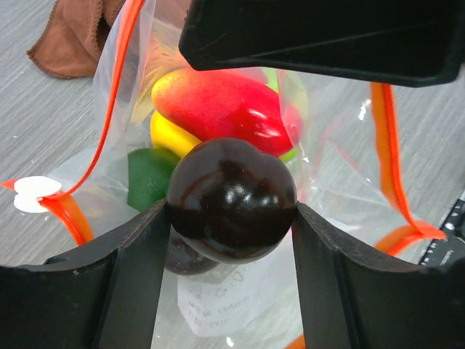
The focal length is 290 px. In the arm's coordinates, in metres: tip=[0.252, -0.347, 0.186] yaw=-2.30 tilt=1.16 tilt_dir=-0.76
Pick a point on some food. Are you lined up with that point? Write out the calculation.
Food: at (231, 198)
Going straight down, the gripper lands at: (228, 208)
Offset right in the picture ~ -0.001 m
Offset up in the picture ~ -0.001 m
Picture right, in the arm's axes = (cos(yaw), sin(yaw)) = (cos(-2.30), sin(-2.30)) = (-0.666, -0.746)
Picture up, in the arm's axes = (-sin(yaw), cos(yaw)) = (0.746, -0.666)
Move = offset right * picture right + offset up * picture up = -0.001 * (-0.666, -0.746) + (-0.001) * (0.746, -0.666) = (0.000, 0.001) m
New position = tip + move = (0.252, -0.347) + (0.000, 0.001) = (0.252, -0.346) m
Length of the move = sqrt(0.000**2 + 0.001**2) = 0.001 m
Lined up (within 0.02 m)? 0.001 < 0.02, so yes
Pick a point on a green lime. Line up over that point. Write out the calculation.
Green lime: at (150, 165)
Going straight down, the gripper lands at: (228, 208)
Offset right in the picture ~ -0.058 m
Offset up in the picture ~ 0.045 m
Picture right, in the arm's axes = (cos(yaw), sin(yaw)) = (cos(-2.30), sin(-2.30)) = (-0.666, -0.746)
Picture up, in the arm's axes = (-sin(yaw), cos(yaw)) = (0.746, -0.666)
Move = offset right * picture right + offset up * picture up = -0.058 * (-0.666, -0.746) + 0.045 * (0.746, -0.666) = (0.072, 0.013) m
New position = tip + move = (0.252, -0.347) + (0.072, 0.013) = (0.324, -0.334) m
Length of the move = sqrt(0.072**2 + 0.013**2) = 0.073 m
Lined up to begin with (within 0.02 m)? 0.073 >= 0.02, so no
